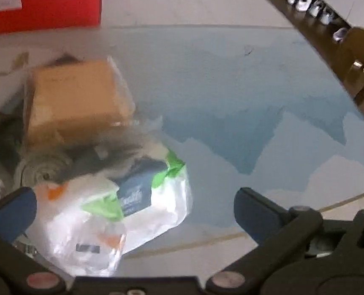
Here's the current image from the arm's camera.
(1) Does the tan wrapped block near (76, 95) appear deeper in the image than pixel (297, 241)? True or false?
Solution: True
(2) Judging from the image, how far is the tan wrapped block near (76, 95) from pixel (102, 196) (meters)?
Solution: 0.111 m
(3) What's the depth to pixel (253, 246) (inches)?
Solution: 9.3 in
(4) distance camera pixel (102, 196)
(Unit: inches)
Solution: 6.7 in
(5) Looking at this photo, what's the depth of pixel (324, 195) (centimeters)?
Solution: 27.7 cm
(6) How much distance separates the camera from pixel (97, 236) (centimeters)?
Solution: 17.5 cm
